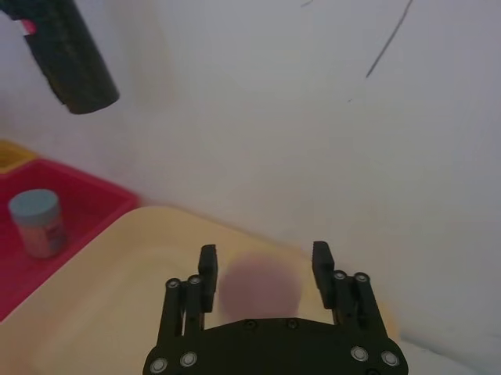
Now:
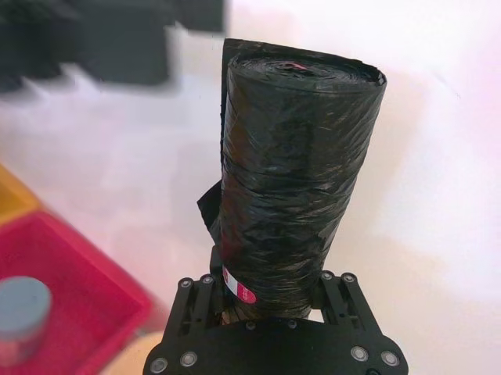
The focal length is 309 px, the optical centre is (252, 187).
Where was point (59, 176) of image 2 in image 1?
[44, 127]
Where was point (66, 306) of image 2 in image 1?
[77, 221]
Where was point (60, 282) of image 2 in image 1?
[69, 207]
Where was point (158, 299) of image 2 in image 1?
[142, 196]
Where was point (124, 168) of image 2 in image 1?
hidden
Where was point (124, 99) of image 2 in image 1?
hidden
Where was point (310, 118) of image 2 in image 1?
out of view
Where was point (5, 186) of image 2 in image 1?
[8, 149]
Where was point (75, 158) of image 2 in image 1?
[49, 106]
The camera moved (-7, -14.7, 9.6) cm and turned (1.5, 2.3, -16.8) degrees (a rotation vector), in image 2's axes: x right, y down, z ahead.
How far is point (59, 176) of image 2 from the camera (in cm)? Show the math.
Same point in image 1: (44, 127)
Lens distortion: small
Without the rotation = (44, 127) rotated by (-1.5, -2.3, 16.8) degrees = (53, 73)
Disparity in y = 73 - 176 = -103 px
Pixels from centre = 73 - 187 = -114 px
Depth = (focal length * move down - pixels from centre * move ahead) / disparity = (309 * (-14.7) - (-114) * 9.6) / (-103) = (-4542.3 - (-1094.4)) / (-103) = -3447.9 / (-103) = 33.5 cm
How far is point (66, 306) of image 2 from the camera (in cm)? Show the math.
Same point in image 1: (77, 221)
Lens distortion: small
Without the rotation = (77, 221) rotated by (-1.5, -2.3, 16.8) degrees = (57, 175)
Disparity in y = 175 - 306 = -131 px
Pixels from centre = 175 - 187 = -12 px
Depth = (focal length * move down - pixels from centre * move ahead) / disparity = (309 * (-14.7) - (-12) * 9.6) / (-131) = (-4542.3 - (-115.2)) / (-131) = -4427.1 / (-131) = 33.8 cm
